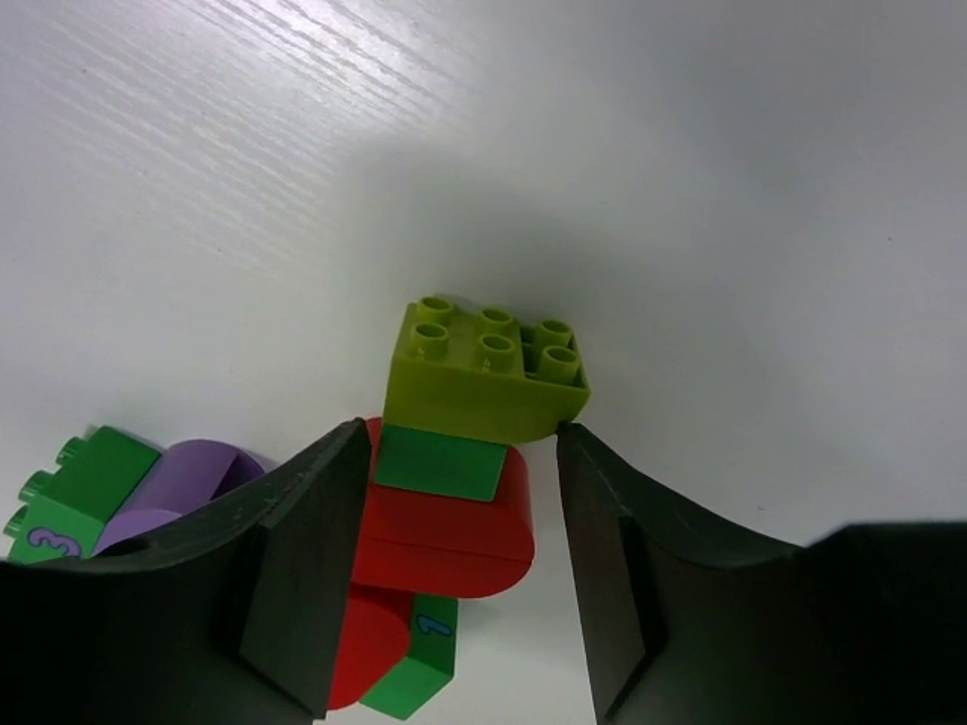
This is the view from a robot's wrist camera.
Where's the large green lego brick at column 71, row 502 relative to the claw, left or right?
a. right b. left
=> b.
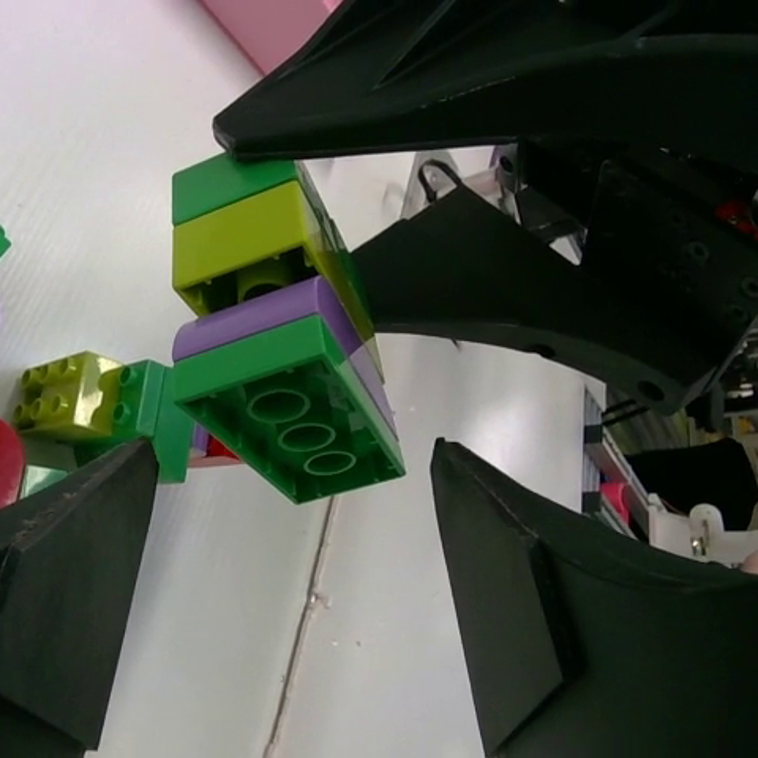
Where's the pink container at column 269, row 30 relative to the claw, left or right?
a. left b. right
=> a.
